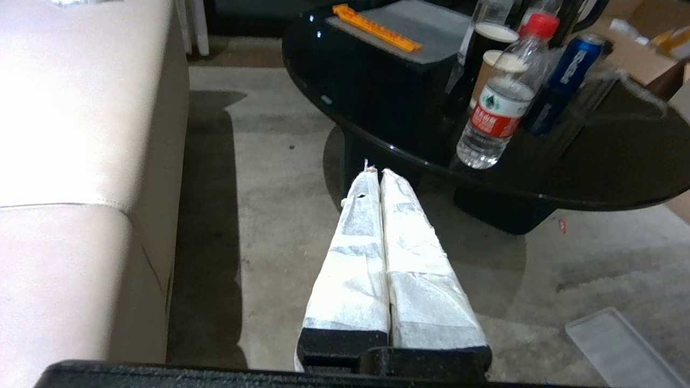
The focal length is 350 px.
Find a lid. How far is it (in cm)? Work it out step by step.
Position in the image: (542, 25)
Edges: (528, 22), (556, 28)
Size in pixels = √((556 - 528)² + (28 - 22)²) = 29 px
Real size ≈ 3.2 cm
Depth = focal length · real size / size in pixels = 350 · 3.2 / 29 = 38.6 cm
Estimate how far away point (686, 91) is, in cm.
150.7
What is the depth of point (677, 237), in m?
1.178
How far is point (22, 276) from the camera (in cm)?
31.9
